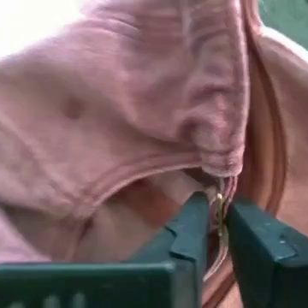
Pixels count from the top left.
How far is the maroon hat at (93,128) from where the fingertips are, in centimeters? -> About 6.2 centimeters
